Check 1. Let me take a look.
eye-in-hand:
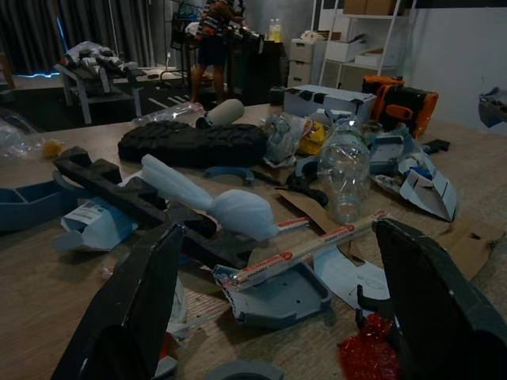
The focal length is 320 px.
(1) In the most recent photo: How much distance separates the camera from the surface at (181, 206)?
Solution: 28.9 cm
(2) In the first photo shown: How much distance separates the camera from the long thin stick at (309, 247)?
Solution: 26.9 cm
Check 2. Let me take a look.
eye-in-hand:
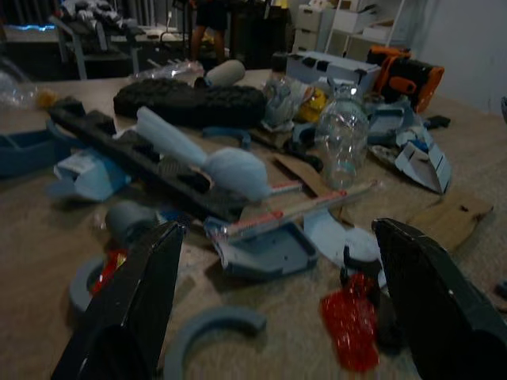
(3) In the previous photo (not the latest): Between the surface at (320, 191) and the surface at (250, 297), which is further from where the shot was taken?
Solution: the surface at (320, 191)
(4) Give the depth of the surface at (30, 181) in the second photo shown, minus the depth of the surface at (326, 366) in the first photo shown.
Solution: 9.6 cm
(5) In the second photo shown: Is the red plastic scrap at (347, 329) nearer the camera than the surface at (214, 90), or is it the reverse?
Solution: the red plastic scrap at (347, 329)
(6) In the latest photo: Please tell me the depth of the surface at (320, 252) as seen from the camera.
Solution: 25.1 cm
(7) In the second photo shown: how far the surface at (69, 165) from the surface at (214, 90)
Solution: 23.1 cm
